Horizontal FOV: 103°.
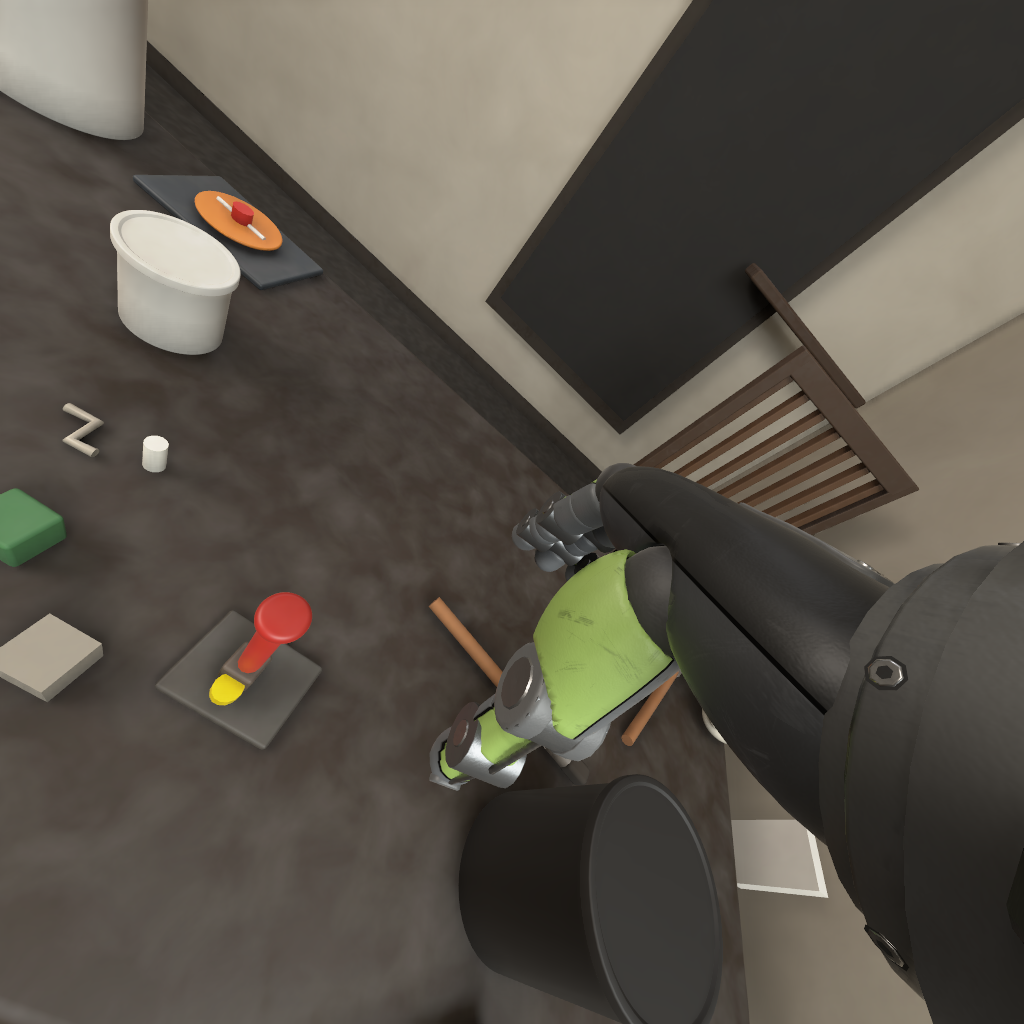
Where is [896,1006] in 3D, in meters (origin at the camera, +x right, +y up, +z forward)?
(0.709, -0.912, 0.747)

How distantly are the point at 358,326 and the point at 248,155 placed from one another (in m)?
2.209

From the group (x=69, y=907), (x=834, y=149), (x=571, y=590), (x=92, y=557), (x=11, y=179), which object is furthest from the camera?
(x=834, y=149)

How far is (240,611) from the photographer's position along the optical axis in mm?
344

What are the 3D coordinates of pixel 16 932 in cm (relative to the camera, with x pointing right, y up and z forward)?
(-25.9, -22.0, 21.2)

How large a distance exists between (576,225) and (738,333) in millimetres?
823

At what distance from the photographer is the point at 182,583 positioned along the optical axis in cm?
32.9

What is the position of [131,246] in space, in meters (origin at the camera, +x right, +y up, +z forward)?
(-0.330, 0.230, 0.351)

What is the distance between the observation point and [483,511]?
0.590 m

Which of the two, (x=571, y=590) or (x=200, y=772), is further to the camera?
(x=200, y=772)

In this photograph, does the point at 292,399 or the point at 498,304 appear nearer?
the point at 292,399

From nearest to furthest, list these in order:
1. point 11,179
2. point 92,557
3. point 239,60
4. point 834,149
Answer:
point 92,557
point 11,179
point 834,149
point 239,60

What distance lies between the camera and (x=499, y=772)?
115mm

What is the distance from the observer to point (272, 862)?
0.926 ft

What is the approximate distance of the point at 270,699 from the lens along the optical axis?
0.320 meters

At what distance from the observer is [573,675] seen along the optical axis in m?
0.089

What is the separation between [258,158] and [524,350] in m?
1.548

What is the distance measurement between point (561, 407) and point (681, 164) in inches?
43.28

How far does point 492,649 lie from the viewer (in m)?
0.481

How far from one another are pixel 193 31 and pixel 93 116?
7.192ft

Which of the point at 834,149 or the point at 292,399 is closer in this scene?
the point at 292,399

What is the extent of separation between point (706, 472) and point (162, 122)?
9.774ft

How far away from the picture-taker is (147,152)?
0.534m
